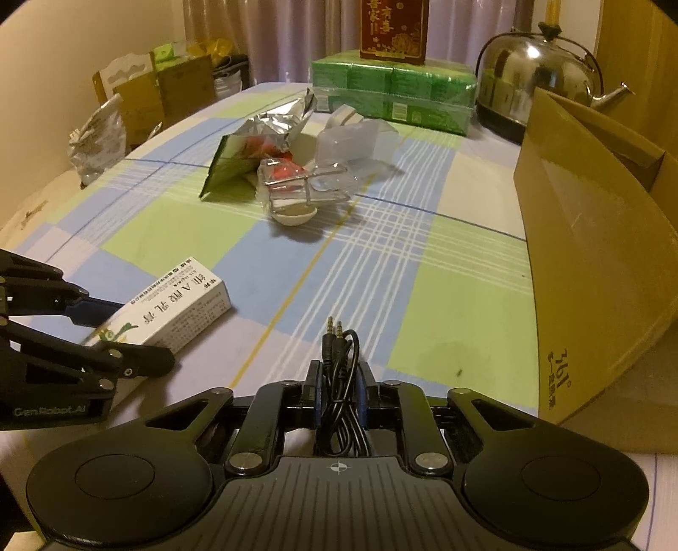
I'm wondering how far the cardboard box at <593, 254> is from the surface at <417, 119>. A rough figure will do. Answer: 40 centimeters or so.
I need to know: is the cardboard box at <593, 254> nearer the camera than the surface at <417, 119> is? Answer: Yes
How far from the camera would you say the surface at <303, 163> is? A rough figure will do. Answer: Depth: 35 centimeters.
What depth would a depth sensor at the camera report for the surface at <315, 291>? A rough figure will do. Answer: Maybe 22 centimeters.
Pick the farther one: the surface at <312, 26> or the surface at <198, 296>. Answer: I think the surface at <312, 26>.
